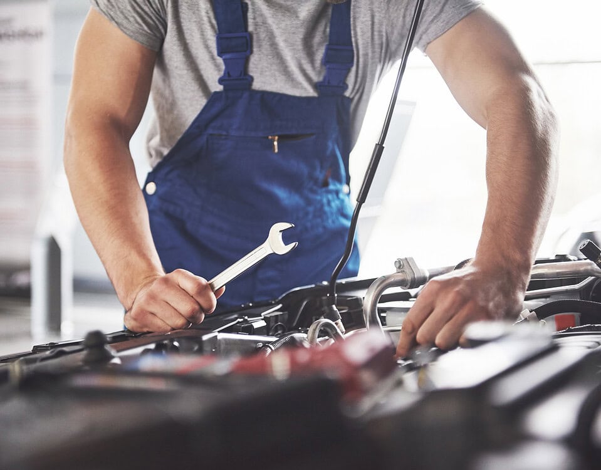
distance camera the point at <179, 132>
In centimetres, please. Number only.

182.0

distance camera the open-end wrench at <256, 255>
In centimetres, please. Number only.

133.3

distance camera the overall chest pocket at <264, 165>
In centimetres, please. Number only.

177.0

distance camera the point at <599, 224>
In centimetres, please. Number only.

181.1

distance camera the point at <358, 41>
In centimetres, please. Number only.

175.4

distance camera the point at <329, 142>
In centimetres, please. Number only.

180.7

